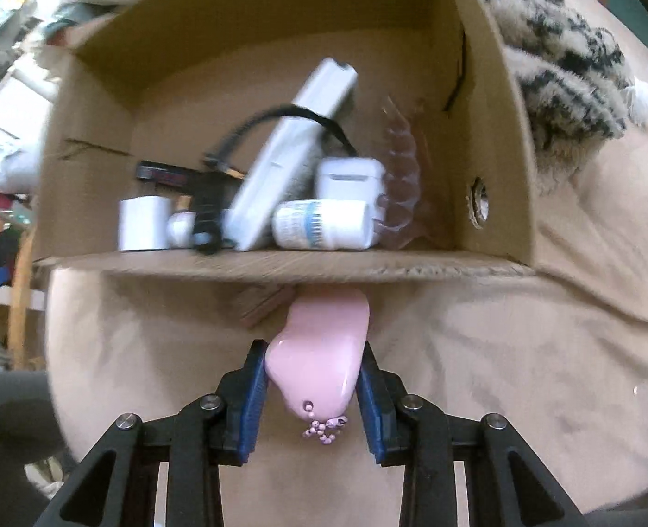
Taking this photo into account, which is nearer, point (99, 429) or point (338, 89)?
point (338, 89)

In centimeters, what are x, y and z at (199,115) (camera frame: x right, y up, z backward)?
(-10.8, 13.2, -21.1)

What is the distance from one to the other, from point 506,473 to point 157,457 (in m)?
0.094

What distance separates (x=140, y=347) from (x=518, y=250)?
255 mm

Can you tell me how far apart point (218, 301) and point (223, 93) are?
6.92 inches

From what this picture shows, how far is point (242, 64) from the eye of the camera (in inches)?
7.88

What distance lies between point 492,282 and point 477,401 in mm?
73

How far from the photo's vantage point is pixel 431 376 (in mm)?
149

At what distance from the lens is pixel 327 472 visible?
143 millimetres

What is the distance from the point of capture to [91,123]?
0.522 feet

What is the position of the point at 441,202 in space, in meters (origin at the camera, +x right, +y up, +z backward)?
(0.075, 0.039, -0.169)

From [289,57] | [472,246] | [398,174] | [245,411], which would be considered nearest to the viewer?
[245,411]

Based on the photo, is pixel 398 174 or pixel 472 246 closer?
pixel 472 246

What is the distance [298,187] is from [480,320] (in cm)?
13.5

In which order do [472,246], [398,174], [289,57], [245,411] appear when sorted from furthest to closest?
1. [289,57]
2. [398,174]
3. [472,246]
4. [245,411]

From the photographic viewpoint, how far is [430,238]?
0.549 ft

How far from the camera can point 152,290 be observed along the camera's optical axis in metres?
0.200

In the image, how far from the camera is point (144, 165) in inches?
8.17

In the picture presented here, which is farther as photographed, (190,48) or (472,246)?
(190,48)

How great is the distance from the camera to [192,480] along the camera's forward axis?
0.044 m

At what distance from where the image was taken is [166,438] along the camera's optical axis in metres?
0.061

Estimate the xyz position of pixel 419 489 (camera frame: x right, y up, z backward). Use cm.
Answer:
(2.1, -4.8, -4.4)

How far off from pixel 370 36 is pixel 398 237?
17.1cm
